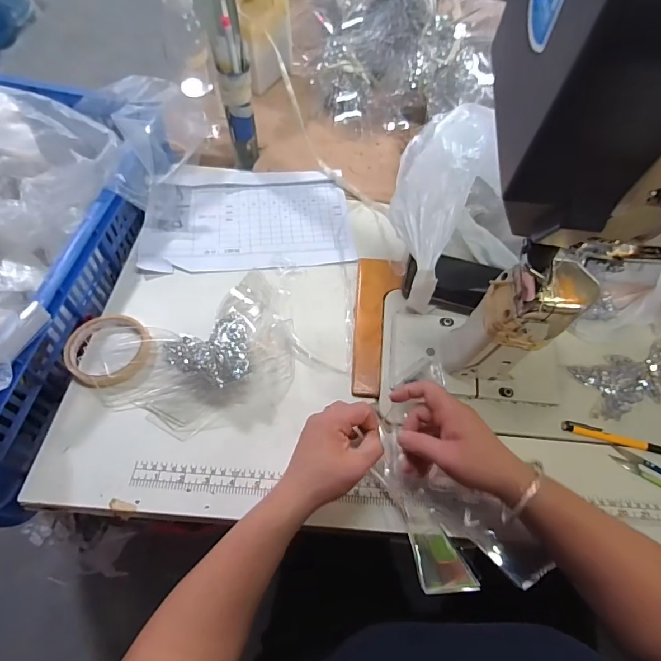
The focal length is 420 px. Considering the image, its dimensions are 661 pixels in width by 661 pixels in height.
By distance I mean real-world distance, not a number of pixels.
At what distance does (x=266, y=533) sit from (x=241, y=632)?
0.08 meters

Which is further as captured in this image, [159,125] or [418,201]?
[159,125]

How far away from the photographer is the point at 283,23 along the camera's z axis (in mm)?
813

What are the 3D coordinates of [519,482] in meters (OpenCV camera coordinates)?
(0.164, 0.133, 0.347)

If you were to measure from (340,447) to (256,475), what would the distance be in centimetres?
11.5

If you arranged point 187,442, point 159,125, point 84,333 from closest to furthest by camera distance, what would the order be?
point 187,442 < point 84,333 < point 159,125

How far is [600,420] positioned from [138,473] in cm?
51.6

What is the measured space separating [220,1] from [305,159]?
222mm

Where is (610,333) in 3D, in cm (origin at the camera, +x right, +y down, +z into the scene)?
(35.3, 0.5, 51.0)

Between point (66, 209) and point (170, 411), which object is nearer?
point (170, 411)

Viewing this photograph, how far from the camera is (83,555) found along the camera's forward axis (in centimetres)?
85.5

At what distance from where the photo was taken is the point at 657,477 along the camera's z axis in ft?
1.43

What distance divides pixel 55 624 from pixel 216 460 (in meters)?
0.95

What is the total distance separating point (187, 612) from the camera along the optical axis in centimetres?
31.7

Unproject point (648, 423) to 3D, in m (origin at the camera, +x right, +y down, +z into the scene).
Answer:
(0.384, 0.113, 0.480)

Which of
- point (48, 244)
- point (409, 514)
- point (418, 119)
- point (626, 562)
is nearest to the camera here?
point (626, 562)

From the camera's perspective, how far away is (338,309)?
0.55 metres

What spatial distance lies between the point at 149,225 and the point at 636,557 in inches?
26.37

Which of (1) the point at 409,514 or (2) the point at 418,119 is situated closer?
(1) the point at 409,514

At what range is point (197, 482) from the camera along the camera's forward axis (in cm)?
42.6

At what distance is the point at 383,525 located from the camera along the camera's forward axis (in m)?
0.41

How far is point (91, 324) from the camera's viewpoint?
0.52 metres

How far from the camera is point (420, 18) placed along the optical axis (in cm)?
75.7
